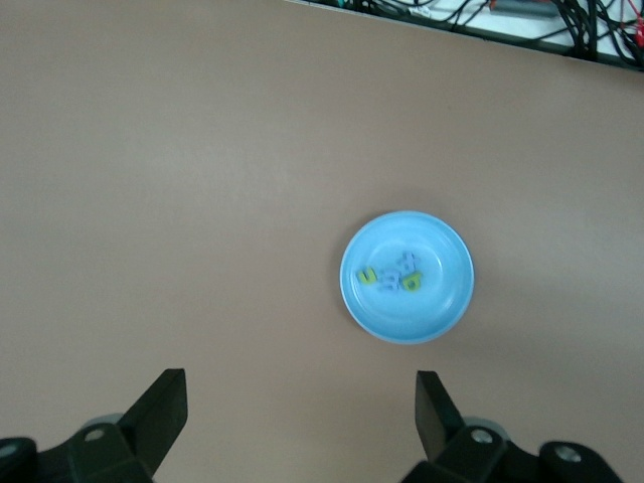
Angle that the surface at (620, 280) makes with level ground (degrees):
0 deg
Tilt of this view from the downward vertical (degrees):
5 deg
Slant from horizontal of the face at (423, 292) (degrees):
0 deg
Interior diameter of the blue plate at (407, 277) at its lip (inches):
7.4 in
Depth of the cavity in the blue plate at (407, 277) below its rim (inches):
0.8 in
